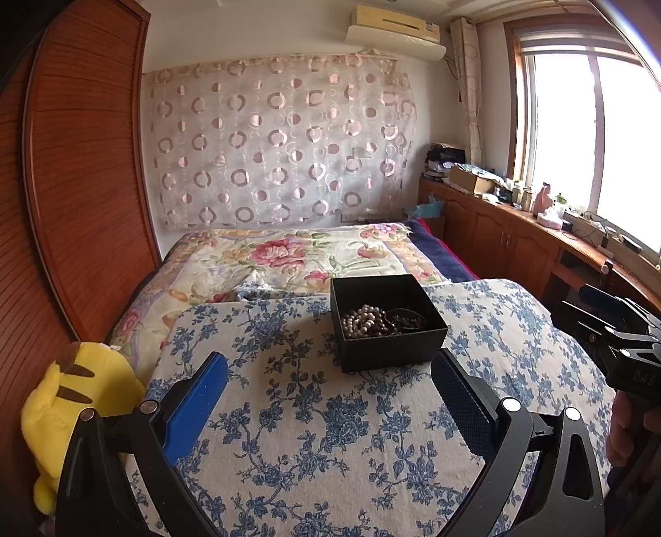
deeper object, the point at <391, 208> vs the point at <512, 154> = point at <391, 208>
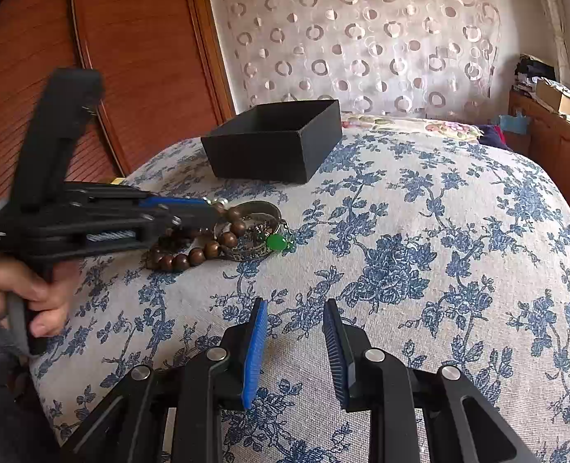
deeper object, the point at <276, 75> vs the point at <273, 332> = point at <276, 75>
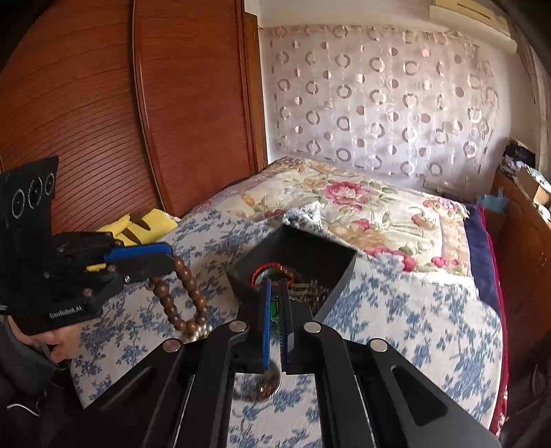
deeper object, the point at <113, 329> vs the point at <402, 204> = point at <402, 204>
